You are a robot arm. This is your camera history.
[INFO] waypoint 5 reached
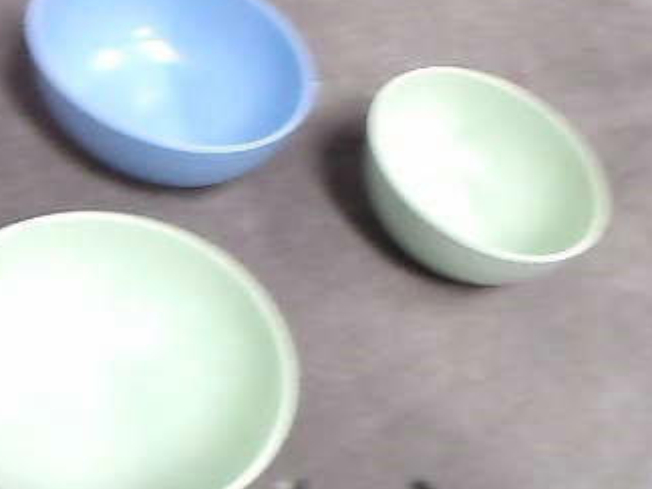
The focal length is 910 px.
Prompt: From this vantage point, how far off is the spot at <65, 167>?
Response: 46.2 cm.

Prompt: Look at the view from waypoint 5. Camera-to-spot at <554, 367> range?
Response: 48.5 cm.

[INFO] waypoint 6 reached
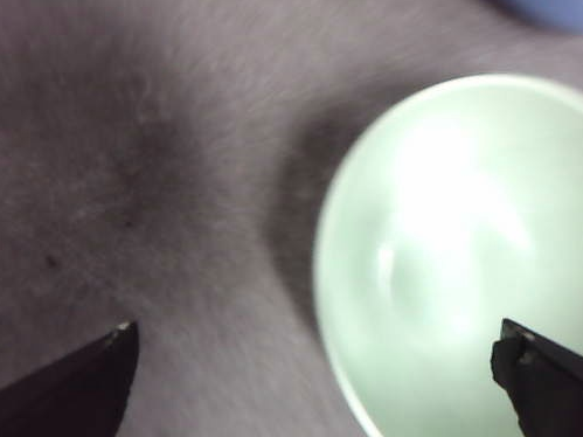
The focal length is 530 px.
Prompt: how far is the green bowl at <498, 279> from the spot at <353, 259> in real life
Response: 6.6 cm.

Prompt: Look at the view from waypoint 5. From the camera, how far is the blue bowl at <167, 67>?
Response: 51.4 cm.

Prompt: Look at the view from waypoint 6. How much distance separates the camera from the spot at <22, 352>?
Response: 18.4 cm.

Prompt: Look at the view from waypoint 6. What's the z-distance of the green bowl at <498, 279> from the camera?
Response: 20.8 cm.

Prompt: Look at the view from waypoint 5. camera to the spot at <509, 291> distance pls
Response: 51.3 cm.

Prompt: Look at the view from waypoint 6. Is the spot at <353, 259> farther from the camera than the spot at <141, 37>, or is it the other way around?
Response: The spot at <141, 37>.

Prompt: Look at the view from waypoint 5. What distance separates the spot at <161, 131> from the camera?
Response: 49.4 cm.

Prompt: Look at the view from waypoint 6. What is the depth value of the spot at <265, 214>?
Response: 20.8 cm.

